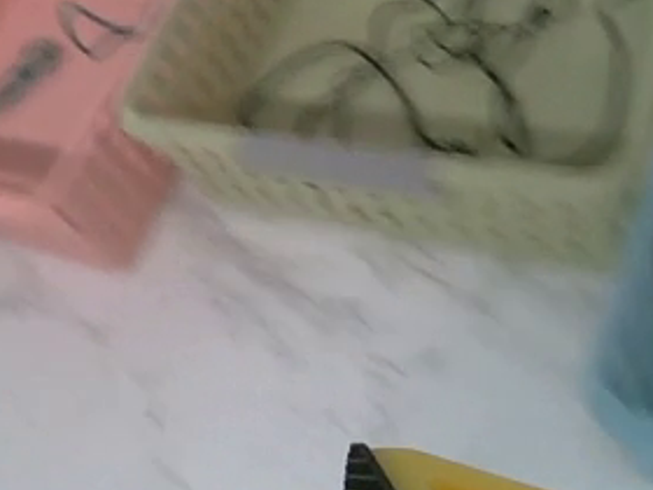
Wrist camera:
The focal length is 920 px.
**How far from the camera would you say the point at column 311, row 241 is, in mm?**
About 429 millimetres from the camera.

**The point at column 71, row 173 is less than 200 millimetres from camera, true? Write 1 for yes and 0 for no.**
0

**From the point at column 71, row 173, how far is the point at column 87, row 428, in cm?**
~11.7 centimetres

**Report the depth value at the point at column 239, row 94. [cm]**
46.8 centimetres, roughly.

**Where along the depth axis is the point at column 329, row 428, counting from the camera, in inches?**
Approximately 15.1 inches.

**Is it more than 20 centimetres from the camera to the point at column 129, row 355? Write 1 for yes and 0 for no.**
1

